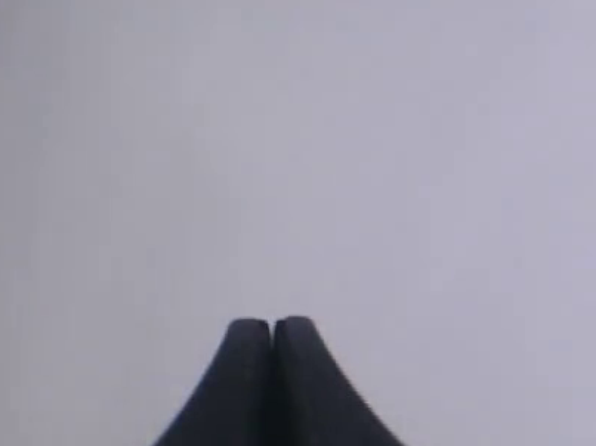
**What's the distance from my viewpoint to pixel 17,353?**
27.1 inches.

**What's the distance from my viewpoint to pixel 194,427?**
3.3 inches.

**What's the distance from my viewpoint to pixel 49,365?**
27.1 inches.

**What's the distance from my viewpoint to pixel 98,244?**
26.3 inches.

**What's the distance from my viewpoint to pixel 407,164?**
24.9 inches.

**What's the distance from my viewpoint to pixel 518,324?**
25.4 inches.

